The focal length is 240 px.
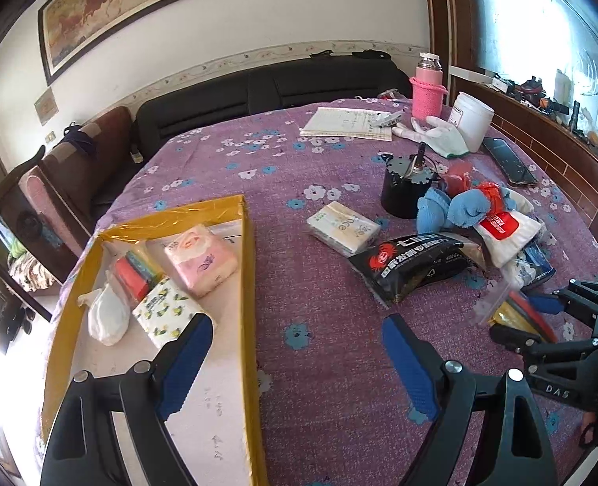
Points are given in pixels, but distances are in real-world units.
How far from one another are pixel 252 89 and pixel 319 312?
1470mm

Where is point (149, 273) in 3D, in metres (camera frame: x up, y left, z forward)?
(-0.032, 0.161, 0.225)

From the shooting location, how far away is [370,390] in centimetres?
14.9

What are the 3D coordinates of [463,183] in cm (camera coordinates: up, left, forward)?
(7.2, -19.5, 23.4)

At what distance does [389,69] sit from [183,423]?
181.0cm

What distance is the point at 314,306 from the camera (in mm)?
207

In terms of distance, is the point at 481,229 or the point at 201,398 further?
the point at 481,229

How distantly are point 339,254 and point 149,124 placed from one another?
1.661 metres

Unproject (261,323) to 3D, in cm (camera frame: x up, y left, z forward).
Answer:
(-7.0, 3.3, 20.0)

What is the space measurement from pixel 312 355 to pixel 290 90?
1.497m

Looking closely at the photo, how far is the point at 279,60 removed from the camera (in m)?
1.302

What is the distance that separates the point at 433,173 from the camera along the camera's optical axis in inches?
9.60

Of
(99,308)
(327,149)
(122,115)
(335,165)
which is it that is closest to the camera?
(99,308)

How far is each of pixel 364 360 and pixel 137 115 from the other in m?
1.845

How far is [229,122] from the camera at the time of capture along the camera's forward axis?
0.618 metres

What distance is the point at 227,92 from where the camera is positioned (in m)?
1.249

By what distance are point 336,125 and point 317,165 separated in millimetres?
188

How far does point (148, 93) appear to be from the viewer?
1.283m

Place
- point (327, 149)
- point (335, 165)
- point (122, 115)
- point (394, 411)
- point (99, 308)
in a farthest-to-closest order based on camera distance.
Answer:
point (122, 115) → point (327, 149) → point (335, 165) → point (99, 308) → point (394, 411)

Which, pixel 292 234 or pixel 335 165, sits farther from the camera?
pixel 335 165

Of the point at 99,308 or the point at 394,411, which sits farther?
the point at 99,308

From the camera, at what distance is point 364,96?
130.2cm

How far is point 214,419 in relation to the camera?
13.9 centimetres
